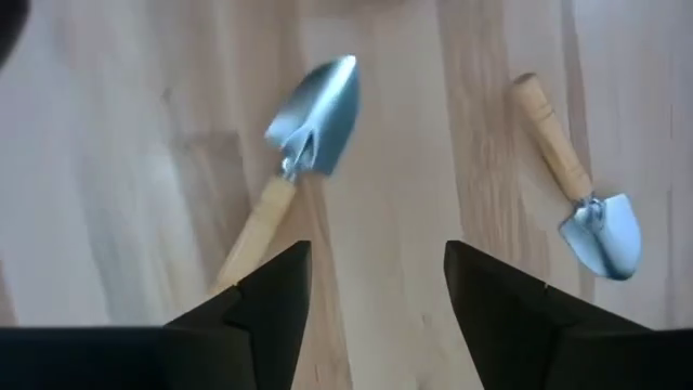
Input: At what distance from the camera does the point at 395,298 appear in m?
Output: Roughly 0.245 meters
Input: The point at 567,155 closer than 0.16 meters to the lens? Reply YES or NO.
Output: NO
Input: Verify: the point at 474,90 has smaller depth from the camera than the point at 586,313. Reply YES or NO.
Output: NO
Input: Can you measure the point at 586,313 to the point at 229,21 in m?
Output: Roughly 0.234 meters
Input: depth check: the point at 505,33 vs the point at 229,21, which is farther
Output: The point at 505,33
Input: What's the depth to the point at 217,224 in m?
Output: Roughly 0.219 meters
